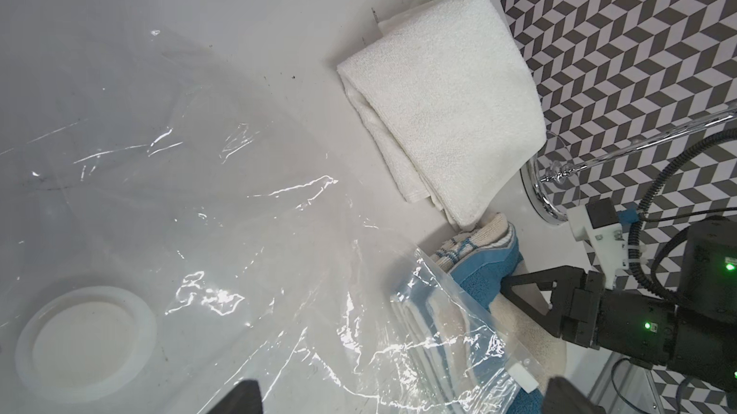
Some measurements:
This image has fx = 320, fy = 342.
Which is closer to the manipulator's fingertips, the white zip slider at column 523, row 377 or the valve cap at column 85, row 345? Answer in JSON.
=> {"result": "valve cap"}
